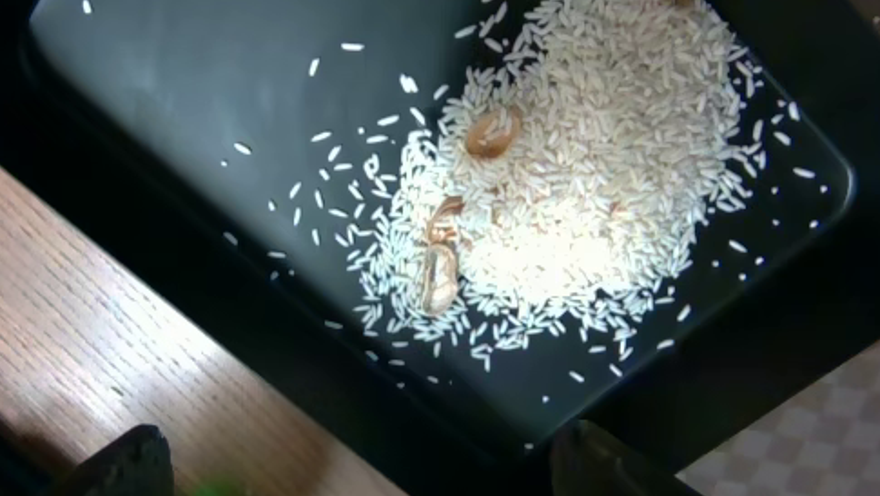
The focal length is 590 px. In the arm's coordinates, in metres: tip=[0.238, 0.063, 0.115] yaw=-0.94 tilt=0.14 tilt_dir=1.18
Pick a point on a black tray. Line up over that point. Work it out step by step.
Black tray: pixel (107, 100)
Where the gripper would land: (380, 228)
Offset right in the image: about -0.096 m
Offset up in the image: about 0.043 m
Image right, in the arm's axes = (cos(yaw), sin(yaw)) = (cos(-0.94), sin(-0.94)) = (0.590, -0.808)
Image up, in the arm's axes = (-sin(yaw), cos(yaw)) = (0.808, 0.590)
Move = offset right * image right + offset up * image up = -0.096 * (0.590, -0.808) + 0.043 * (0.808, 0.590) = (-0.022, 0.103) m
New position = tip + move = (0.238, 0.063) + (-0.022, 0.103) = (0.216, 0.166) m
Distance to move = sqrt((-0.022)^2 + 0.103^2) = 0.105 m
Lined up before moving (within 0.02 m)? 0.105 >= 0.02, so no
